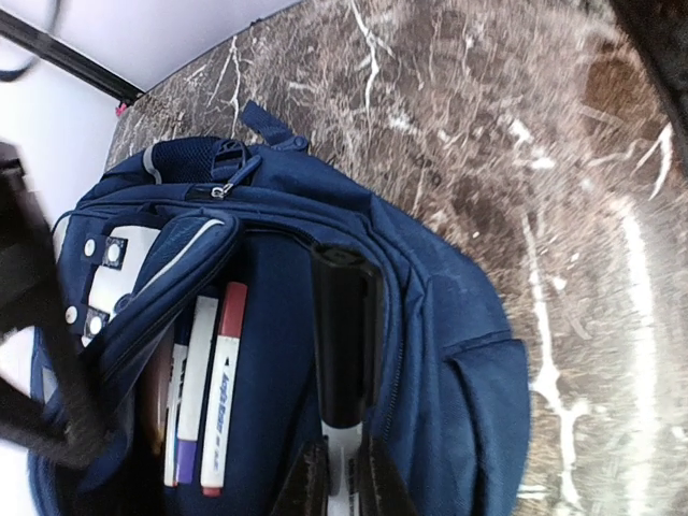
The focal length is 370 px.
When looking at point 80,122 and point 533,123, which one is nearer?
point 533,123

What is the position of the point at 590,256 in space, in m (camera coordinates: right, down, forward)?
(0.150, -0.002, 0.181)

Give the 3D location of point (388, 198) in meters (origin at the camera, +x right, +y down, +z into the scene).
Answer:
(0.038, -0.043, 0.256)

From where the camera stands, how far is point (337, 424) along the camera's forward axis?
78mm

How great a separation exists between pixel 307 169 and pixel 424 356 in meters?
0.138

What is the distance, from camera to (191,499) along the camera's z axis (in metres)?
0.173

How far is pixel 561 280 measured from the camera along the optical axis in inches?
7.38

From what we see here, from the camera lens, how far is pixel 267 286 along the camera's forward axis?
0.638ft

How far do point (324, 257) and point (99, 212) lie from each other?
0.299m

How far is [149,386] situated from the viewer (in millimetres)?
200

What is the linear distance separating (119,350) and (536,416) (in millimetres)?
209

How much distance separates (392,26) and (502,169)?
0.180 meters

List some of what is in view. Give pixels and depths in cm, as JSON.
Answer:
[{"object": "student bag", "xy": [452, 355], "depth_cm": 16.2}, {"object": "black-capped marker", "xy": [342, 345], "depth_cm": 7.2}]

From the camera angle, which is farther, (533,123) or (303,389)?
(533,123)

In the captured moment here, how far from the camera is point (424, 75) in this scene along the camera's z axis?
0.864 ft

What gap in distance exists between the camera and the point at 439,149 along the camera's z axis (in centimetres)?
24.4

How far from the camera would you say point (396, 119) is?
0.877 feet

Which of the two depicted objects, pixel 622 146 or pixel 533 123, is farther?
pixel 533 123
